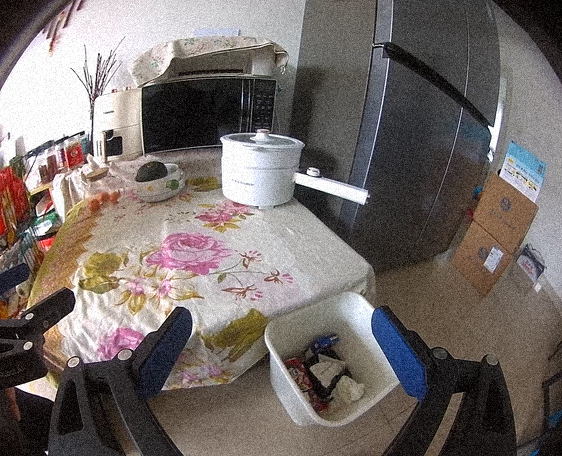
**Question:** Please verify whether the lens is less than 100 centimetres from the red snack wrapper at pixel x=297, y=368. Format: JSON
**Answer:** {"value": true}

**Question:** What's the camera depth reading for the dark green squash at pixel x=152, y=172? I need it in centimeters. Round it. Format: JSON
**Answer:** {"value_cm": 52}

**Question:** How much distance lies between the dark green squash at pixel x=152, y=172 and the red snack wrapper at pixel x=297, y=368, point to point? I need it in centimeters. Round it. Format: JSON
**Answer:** {"value_cm": 65}

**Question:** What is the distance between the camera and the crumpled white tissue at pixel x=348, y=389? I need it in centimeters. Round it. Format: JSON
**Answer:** {"value_cm": 39}

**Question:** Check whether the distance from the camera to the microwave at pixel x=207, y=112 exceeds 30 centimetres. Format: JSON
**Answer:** {"value": true}

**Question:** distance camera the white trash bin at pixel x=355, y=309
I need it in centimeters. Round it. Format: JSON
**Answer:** {"value_cm": 44}

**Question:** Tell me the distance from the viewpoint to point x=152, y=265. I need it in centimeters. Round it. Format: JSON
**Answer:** {"value_cm": 37}

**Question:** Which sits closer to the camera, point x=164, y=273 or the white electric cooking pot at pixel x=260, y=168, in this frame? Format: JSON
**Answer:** {"value": "point x=164, y=273"}

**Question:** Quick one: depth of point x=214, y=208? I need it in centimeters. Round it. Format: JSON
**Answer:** {"value_cm": 56}

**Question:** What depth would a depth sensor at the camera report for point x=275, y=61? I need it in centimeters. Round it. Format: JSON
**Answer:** {"value_cm": 53}

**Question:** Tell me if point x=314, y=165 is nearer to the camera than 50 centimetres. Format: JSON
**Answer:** {"value": false}

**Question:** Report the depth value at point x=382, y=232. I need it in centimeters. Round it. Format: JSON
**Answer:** {"value_cm": 68}

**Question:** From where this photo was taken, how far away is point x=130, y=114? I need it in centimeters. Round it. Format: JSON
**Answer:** {"value_cm": 53}

